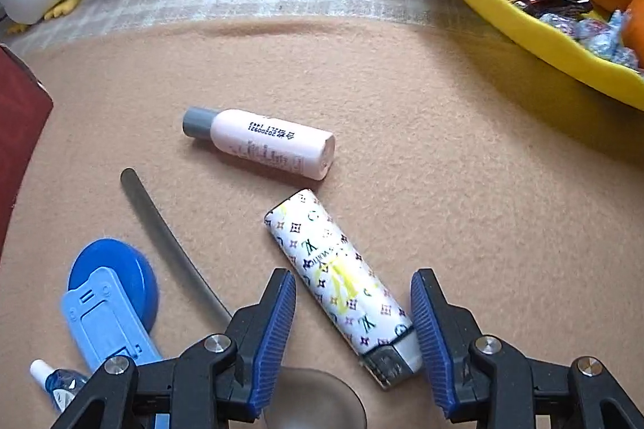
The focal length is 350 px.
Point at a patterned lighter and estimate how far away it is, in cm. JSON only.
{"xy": [329, 265], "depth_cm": 12.5}
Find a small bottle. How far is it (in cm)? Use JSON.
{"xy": [289, 146], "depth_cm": 13.5}
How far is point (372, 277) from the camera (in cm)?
12.4
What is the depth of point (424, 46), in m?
0.18
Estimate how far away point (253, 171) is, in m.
0.15
